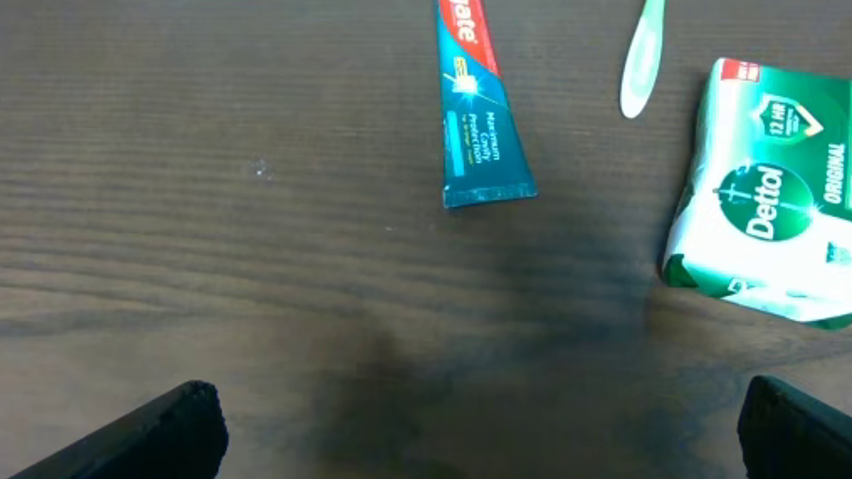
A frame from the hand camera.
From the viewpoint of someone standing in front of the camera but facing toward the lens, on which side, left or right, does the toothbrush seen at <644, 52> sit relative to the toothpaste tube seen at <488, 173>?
Left
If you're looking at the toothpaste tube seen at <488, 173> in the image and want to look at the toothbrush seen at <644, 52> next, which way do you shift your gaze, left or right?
Right
